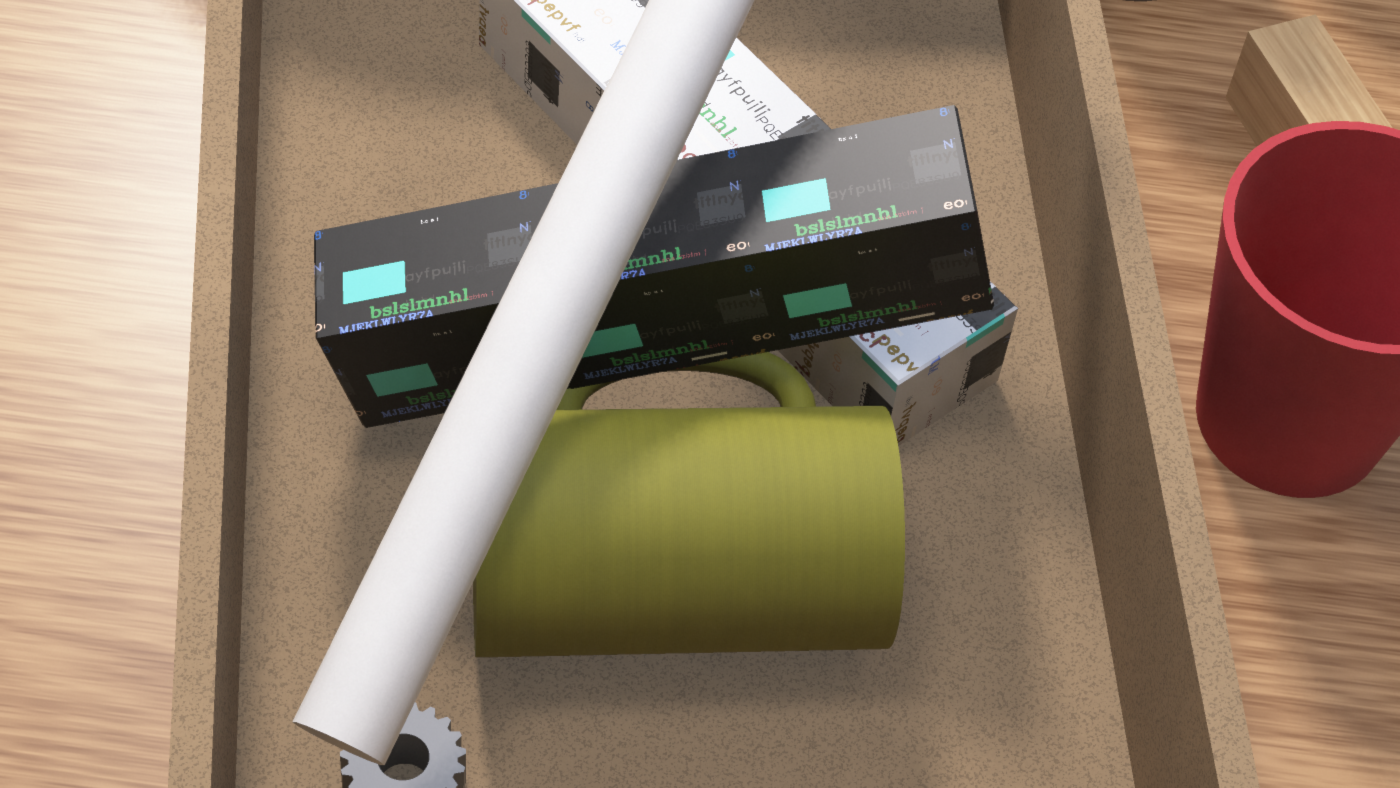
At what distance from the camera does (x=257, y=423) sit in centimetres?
78.7

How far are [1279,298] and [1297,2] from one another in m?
0.15

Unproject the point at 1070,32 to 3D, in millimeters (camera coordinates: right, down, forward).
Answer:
(109, -106, 804)

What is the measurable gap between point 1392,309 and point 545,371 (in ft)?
0.88

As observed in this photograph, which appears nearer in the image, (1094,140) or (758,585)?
(758,585)

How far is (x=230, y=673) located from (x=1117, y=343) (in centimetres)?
25.5

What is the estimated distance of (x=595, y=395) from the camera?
802mm

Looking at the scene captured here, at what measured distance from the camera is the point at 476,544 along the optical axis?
67.9 centimetres

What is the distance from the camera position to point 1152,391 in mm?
727

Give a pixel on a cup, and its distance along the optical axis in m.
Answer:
(1331, 273), 0.808 m

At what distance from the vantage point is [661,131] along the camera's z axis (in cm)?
70.4

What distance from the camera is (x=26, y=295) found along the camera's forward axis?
31.93 inches

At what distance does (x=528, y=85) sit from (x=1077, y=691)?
0.26 meters

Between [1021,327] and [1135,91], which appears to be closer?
[1021,327]

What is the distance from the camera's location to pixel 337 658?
2.193ft

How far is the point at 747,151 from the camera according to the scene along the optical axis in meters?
0.74

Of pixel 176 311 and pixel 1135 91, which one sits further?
pixel 1135 91

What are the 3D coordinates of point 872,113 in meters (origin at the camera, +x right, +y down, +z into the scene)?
(0.055, -0.089, 0.873)
